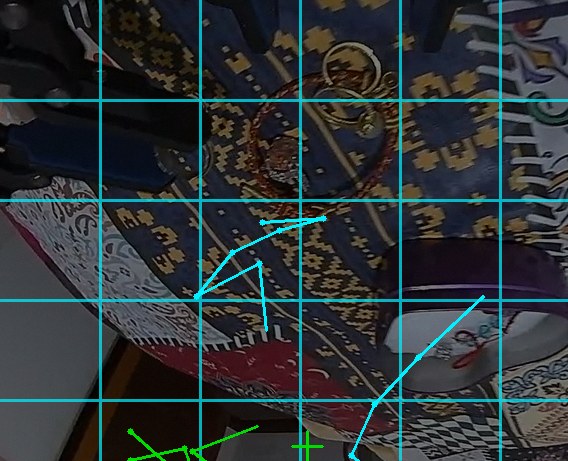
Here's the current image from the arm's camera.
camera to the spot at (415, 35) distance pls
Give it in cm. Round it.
11
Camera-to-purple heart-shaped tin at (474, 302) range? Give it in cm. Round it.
16
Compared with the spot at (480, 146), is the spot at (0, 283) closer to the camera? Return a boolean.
False
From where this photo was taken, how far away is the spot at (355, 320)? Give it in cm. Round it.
23
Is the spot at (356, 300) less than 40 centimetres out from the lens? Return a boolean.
True
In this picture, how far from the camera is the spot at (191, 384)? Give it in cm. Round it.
204
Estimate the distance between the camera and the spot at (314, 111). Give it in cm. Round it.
15
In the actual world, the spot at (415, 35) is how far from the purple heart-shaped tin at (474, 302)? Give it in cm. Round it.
10
